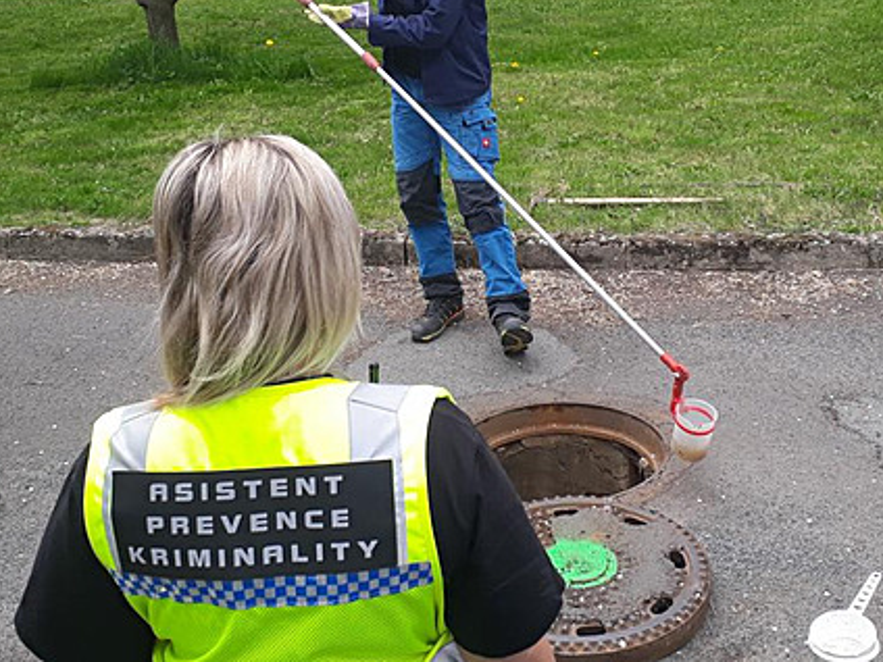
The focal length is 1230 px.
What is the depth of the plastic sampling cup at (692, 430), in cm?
402.7
